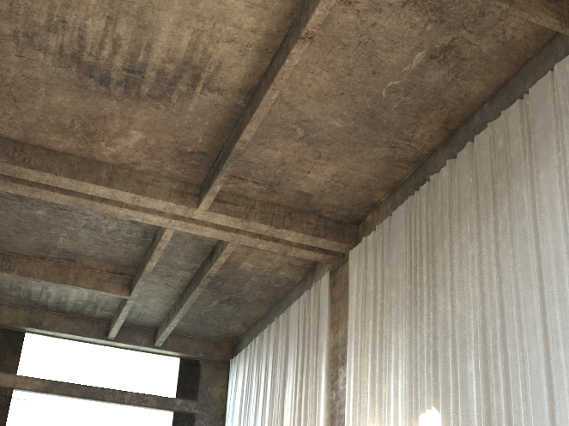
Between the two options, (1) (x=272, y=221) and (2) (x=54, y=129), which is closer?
(2) (x=54, y=129)

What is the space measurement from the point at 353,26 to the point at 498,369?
17.8 feet

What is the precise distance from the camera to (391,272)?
14.2 metres

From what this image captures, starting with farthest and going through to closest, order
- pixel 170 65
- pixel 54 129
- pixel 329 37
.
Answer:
pixel 54 129 > pixel 170 65 > pixel 329 37

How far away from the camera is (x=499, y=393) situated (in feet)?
33.3

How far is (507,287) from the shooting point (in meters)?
10.5

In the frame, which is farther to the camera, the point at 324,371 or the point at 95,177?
the point at 324,371

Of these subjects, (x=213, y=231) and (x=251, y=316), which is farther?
(x=251, y=316)

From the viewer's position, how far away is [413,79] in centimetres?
1238

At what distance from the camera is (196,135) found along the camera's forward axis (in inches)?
558

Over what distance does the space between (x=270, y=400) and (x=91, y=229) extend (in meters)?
6.23

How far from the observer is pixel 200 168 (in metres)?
15.2

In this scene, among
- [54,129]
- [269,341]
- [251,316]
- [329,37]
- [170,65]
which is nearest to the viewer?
[329,37]

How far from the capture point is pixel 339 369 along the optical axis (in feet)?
52.1

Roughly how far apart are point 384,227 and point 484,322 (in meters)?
4.44

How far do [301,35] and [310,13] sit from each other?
14.2 inches

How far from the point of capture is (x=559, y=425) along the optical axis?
8.83 m

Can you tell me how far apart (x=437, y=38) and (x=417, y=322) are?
4.70m

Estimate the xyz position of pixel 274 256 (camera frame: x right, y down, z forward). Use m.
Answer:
(-0.25, 1.08, 18.45)

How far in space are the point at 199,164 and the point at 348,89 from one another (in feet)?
12.2

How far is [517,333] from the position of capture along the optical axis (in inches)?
396

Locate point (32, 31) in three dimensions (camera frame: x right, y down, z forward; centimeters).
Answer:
(-386, -276, 1204)

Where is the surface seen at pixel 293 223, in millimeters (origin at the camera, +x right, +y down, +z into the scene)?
(188, 228, 16185)
